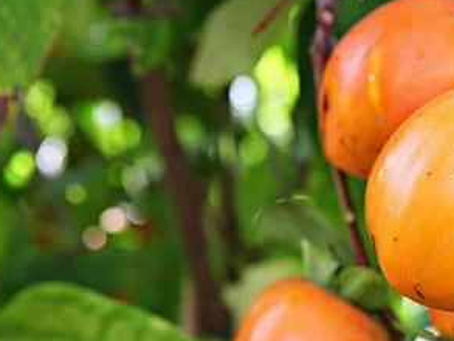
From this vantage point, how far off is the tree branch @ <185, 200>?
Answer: Around 787 mm.
